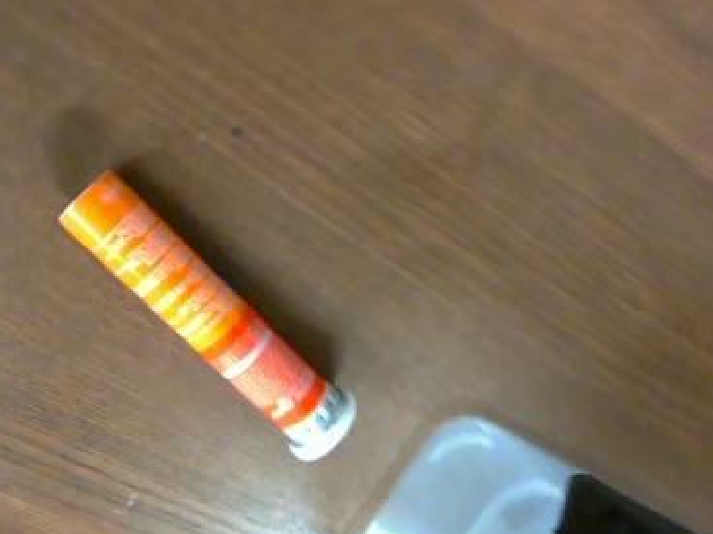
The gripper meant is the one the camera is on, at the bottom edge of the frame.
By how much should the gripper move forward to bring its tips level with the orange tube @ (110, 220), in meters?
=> 0.149 m.
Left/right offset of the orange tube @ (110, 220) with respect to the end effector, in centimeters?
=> 5.6 cm left.
